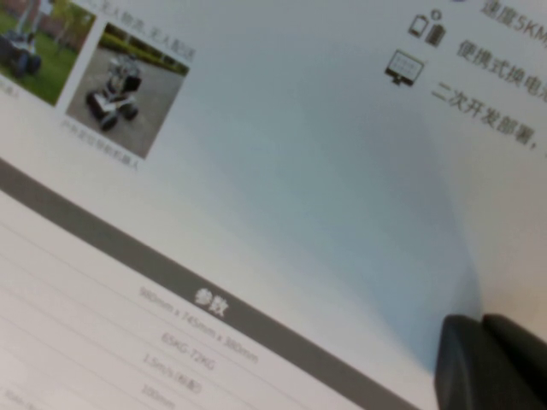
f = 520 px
camera depth of the printed page near <256, 213>: 12.9 cm.
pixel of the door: No door in view.
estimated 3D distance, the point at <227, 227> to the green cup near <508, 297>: Not in frame.
depth to the point at <344, 120>: 12.4 cm.
